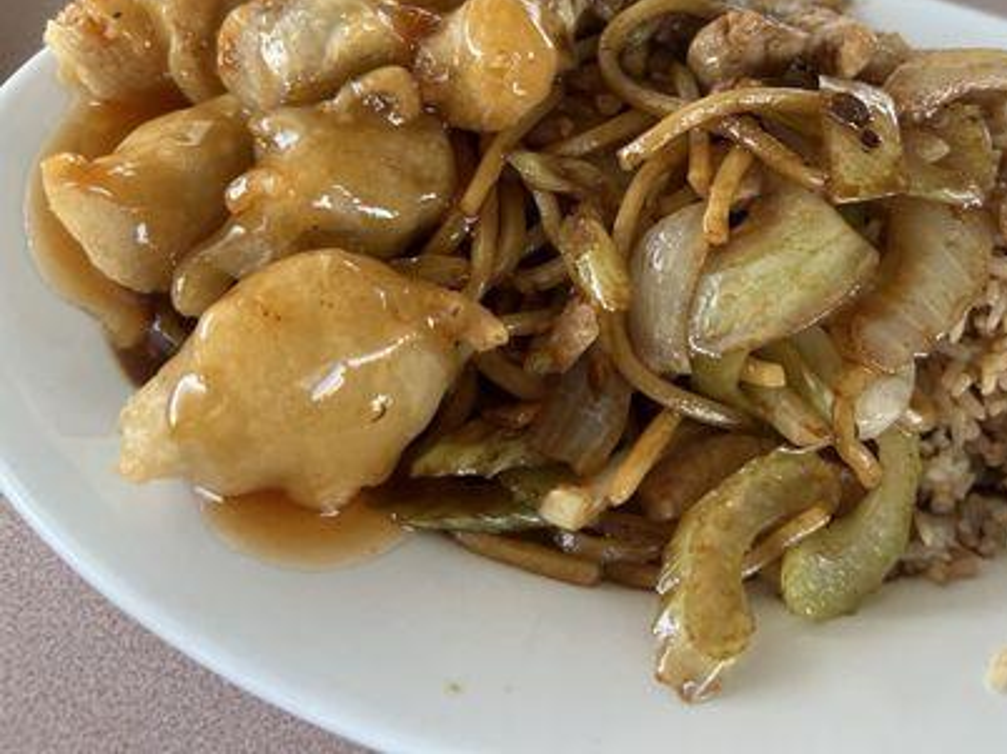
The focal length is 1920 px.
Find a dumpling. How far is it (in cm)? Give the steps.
Location: (301, 382)
Edge pixels: (121, 457), (487, 311)
Size in pixels = sqrt((487 - 121)^2 + (457 - 311)^2) = 394 px
Physical size: about 8.0 cm
Distance from the camera = focal length * physical size / size in pixels = 1920 * 8.0 / 394 = 39.0 cm
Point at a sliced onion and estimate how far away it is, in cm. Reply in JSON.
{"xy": [973, 81], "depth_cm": 45.7}
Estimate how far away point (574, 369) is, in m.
0.431
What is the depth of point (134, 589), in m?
0.376
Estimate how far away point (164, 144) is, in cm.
42.1
